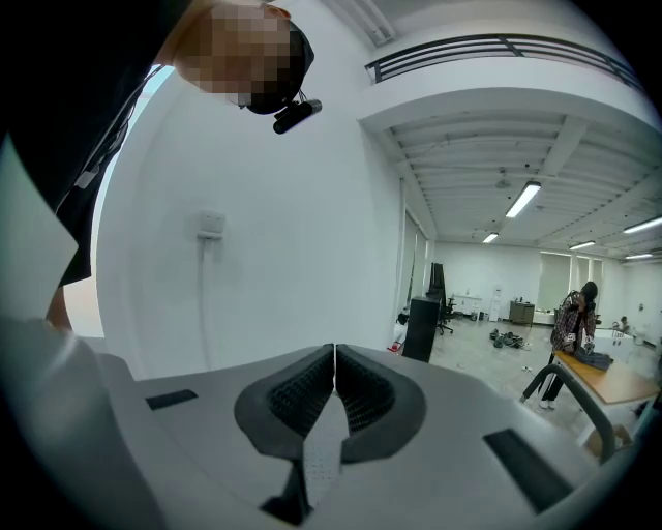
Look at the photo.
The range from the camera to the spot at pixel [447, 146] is 4 ft.
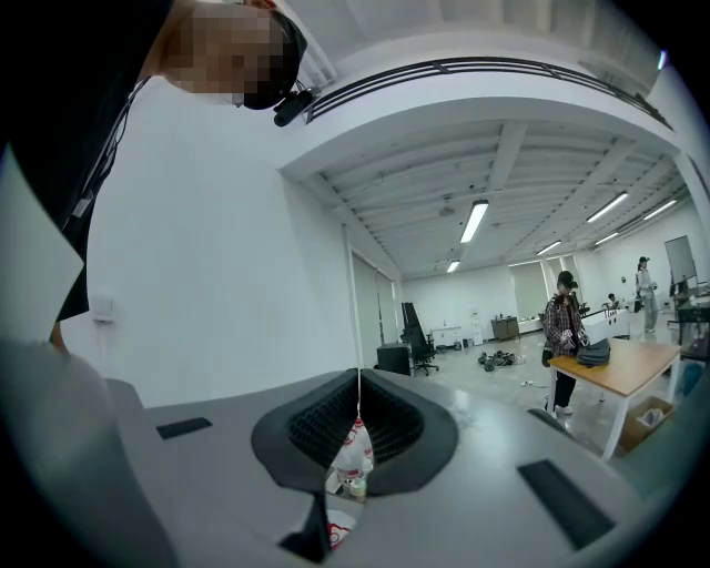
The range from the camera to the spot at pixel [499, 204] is 7 ft.
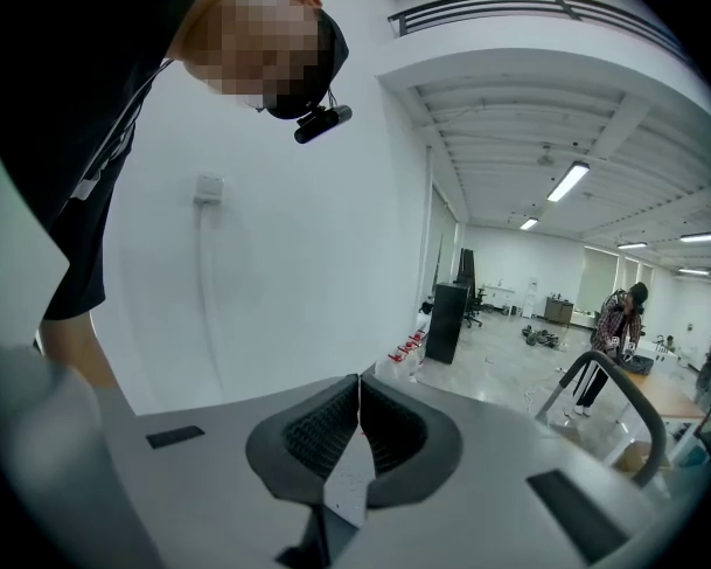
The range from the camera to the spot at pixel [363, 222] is 3 ft.
